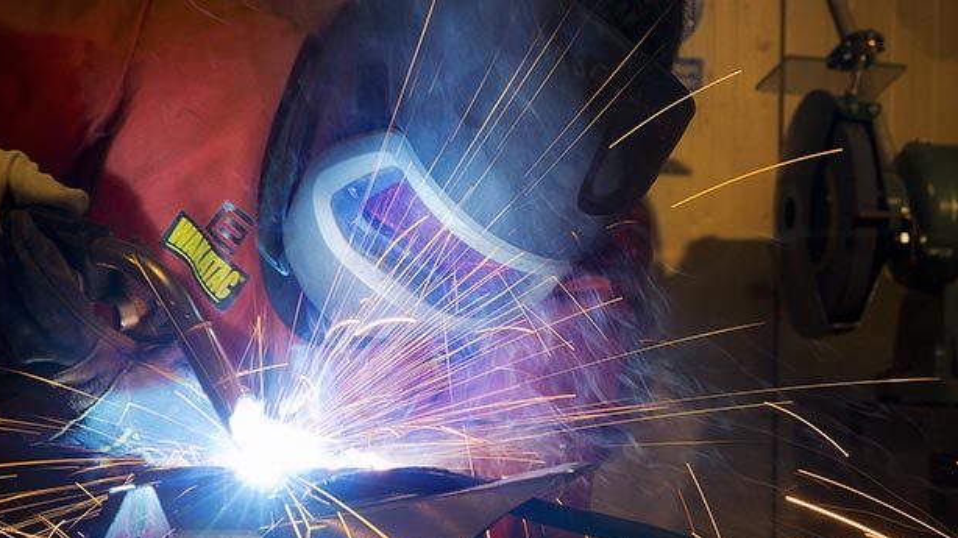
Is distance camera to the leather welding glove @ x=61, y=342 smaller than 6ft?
yes
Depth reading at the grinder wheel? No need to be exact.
~5ft
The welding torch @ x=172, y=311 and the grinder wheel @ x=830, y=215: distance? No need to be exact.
~2ft
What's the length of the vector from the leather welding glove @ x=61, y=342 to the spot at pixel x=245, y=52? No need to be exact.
~1ft
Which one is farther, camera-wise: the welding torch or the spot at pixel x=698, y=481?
the spot at pixel x=698, y=481
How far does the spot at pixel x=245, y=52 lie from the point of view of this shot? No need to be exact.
~4ft
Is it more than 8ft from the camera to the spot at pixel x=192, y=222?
no
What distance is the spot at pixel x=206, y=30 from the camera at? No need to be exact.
~4ft
